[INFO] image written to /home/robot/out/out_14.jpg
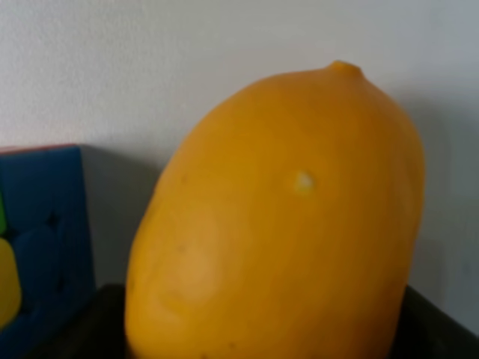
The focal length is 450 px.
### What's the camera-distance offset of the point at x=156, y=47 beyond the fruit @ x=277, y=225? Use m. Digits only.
0.065

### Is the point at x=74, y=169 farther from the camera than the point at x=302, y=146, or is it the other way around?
point at x=74, y=169

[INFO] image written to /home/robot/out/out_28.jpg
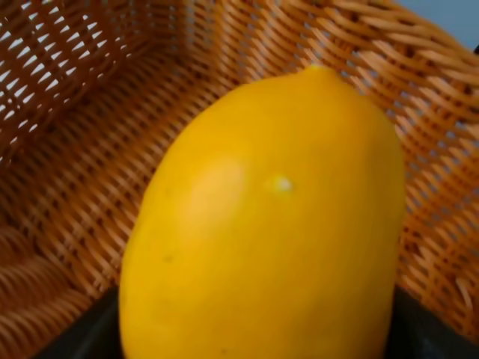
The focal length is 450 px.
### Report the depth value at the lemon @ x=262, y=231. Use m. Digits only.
0.076

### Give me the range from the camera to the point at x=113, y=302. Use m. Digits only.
0.105

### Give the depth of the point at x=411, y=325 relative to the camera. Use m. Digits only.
0.099

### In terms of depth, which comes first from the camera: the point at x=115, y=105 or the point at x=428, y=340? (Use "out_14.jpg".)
point at x=428, y=340

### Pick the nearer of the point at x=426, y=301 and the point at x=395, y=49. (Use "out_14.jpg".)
point at x=426, y=301

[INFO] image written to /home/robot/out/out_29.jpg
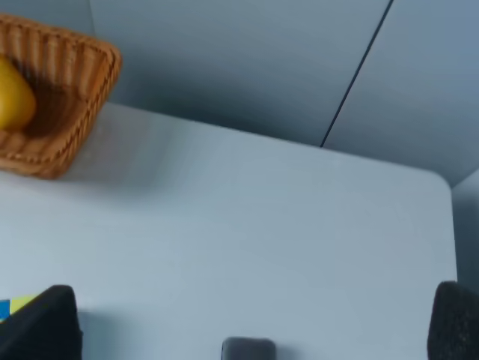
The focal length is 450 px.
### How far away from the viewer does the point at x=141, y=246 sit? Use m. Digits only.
0.525

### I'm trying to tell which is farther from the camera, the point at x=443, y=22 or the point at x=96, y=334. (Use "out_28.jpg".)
point at x=443, y=22

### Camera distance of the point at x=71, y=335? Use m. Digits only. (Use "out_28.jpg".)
0.091

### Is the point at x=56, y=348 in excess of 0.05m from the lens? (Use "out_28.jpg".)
Yep.

